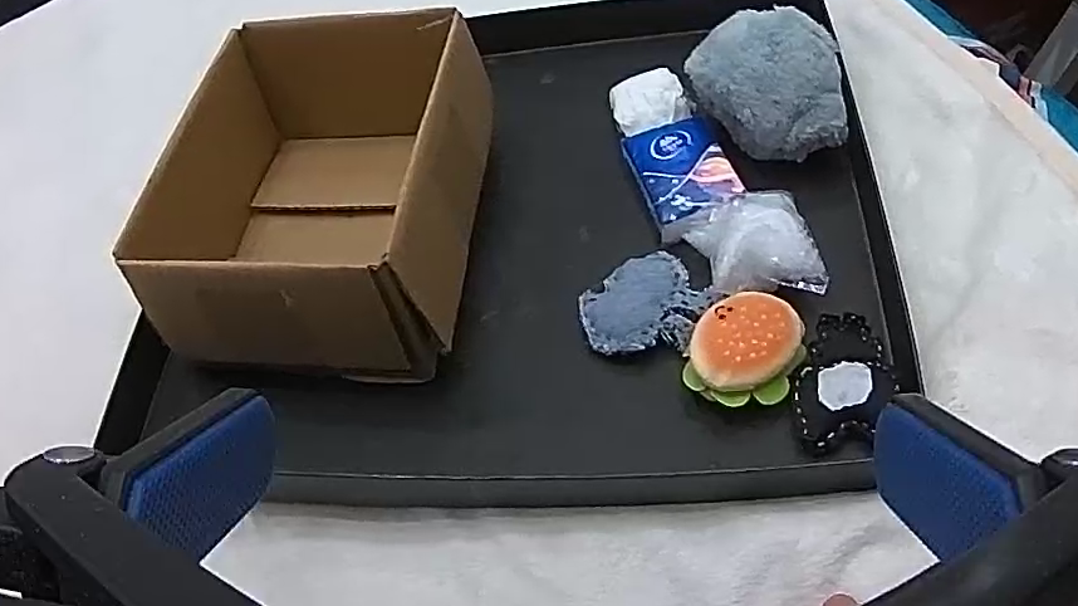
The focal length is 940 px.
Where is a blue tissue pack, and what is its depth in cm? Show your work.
Pixel: (681, 167)
Edge pixels: (640, 187), (721, 147)
Apparent size = sqrt((721 - 640)^2 + (187 - 147)^2) = 90 px
Physical size ≈ 5.0 cm
Distance = focal length * physical size / apparent size = 940 * 5.0 / 90 = 52.2 cm
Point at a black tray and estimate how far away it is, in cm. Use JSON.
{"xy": [520, 418], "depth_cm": 43.1}
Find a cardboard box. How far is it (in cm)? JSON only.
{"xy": [304, 219], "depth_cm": 53.0}
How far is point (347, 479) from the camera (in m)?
0.392
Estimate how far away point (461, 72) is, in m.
0.494
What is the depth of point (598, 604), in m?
0.362
